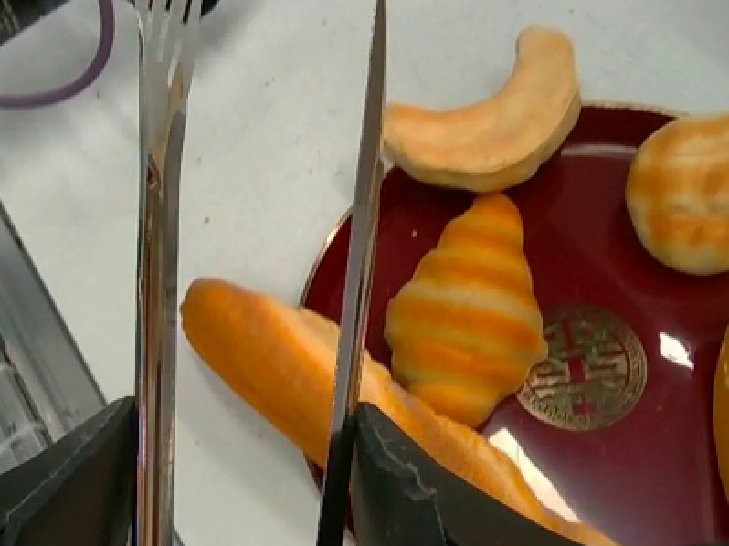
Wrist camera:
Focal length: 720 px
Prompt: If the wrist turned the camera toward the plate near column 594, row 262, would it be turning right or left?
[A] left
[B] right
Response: [B]

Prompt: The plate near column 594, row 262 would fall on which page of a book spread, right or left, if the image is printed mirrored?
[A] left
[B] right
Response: [A]

